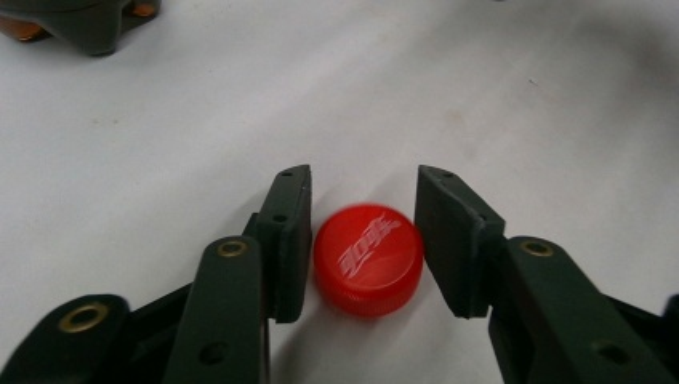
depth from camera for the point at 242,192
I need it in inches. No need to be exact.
5 inches
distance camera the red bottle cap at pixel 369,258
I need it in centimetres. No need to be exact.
9 centimetres
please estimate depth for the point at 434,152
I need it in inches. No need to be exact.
6 inches
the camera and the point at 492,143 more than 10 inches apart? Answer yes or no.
No
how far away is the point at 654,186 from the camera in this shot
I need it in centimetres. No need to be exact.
16 centimetres
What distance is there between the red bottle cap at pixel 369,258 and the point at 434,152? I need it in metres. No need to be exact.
0.08 metres
